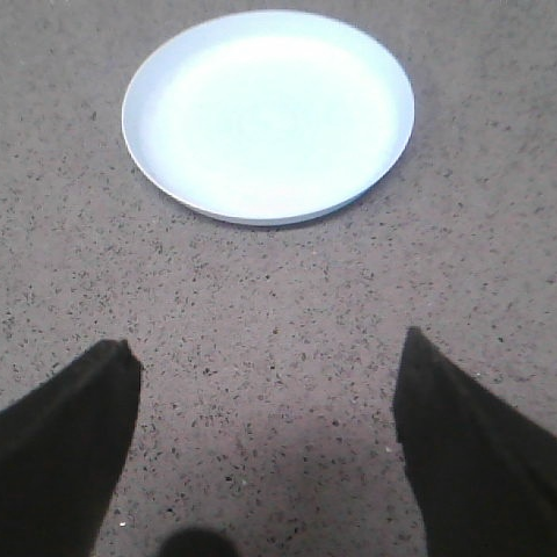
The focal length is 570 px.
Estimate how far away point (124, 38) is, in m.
0.433
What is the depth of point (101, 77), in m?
0.411
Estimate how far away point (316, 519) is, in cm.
24.9
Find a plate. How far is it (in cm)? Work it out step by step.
Position in the image: (267, 114)
Edges: (122, 118), (413, 118)
Size in the image = 413 − 122 = 291 px
Real size ≈ 18.2 cm
Depth = focal length × real size ÷ size in the image = 570 × 18.2 ÷ 291 = 35.6 cm
